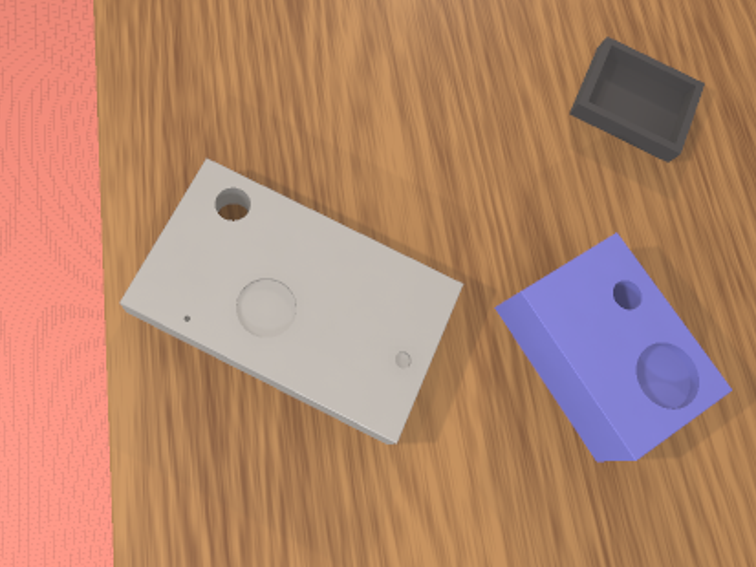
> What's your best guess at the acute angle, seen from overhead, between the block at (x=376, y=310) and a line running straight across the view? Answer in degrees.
24 degrees.
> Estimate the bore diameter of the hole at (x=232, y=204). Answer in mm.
25 millimetres.
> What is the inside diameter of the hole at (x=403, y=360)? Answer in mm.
11 millimetres.
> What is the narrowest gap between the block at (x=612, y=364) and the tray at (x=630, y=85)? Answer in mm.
110 millimetres.
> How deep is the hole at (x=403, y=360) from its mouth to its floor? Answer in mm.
4 millimetres.
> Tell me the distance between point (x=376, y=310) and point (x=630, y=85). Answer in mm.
313 millimetres.
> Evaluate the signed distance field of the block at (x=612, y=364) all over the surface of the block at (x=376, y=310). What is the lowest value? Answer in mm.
34 millimetres.
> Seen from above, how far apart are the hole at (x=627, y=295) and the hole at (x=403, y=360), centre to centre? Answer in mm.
161 millimetres.
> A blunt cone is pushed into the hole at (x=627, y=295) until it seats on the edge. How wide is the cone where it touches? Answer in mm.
21 millimetres.
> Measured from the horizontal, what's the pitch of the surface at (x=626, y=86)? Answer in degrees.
0 degrees.
